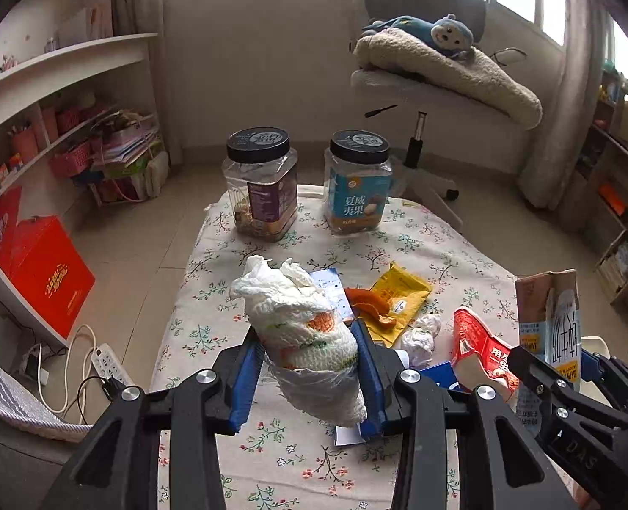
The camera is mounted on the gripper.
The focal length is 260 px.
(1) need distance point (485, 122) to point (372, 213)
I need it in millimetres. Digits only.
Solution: 460
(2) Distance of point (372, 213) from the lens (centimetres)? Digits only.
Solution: 42.9
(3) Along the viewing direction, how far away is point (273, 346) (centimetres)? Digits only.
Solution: 9.8
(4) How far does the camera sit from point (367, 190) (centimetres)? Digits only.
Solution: 39.0
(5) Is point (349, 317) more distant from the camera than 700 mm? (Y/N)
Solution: N
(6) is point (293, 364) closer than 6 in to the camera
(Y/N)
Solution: Y
